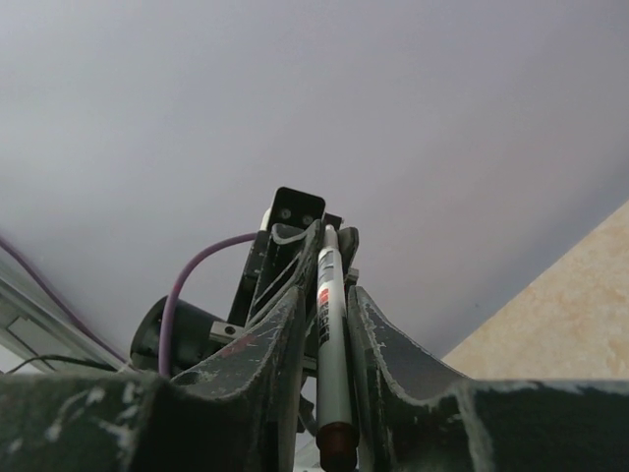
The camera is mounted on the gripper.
the surface at (341, 159) depth value:
65.4 cm
the surface at (503, 196) depth:
68.8 cm
the surface at (241, 344) depth estimate:
9.6 cm
the surface at (479, 147) depth estimate:
66.1 cm
line length the surface at (69, 149) to the surface at (503, 196):
67.1 cm
viewer distance to the surface at (46, 333):
69.3 cm
